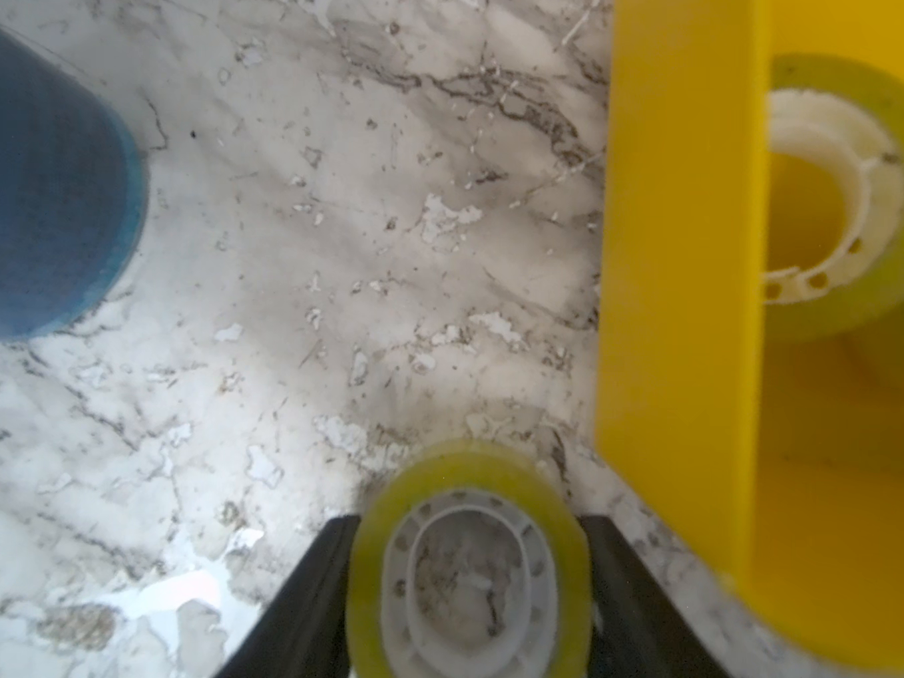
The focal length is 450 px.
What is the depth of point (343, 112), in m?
0.111
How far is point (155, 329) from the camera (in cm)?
10.7
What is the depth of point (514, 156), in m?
0.109
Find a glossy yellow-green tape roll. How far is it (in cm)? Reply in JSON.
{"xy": [864, 172], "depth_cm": 8.1}
